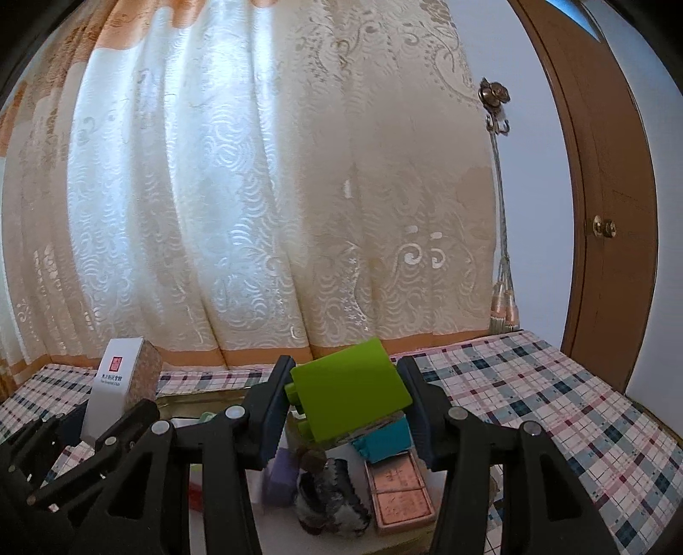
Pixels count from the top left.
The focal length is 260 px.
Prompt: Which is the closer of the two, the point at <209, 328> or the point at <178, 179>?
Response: point at <178, 179>

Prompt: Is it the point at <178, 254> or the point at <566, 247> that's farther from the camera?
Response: point at <566, 247>

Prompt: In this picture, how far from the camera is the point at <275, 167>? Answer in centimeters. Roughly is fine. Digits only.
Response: 31

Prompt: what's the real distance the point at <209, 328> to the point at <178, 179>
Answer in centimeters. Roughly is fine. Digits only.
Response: 23

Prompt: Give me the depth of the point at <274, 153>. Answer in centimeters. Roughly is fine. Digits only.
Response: 31

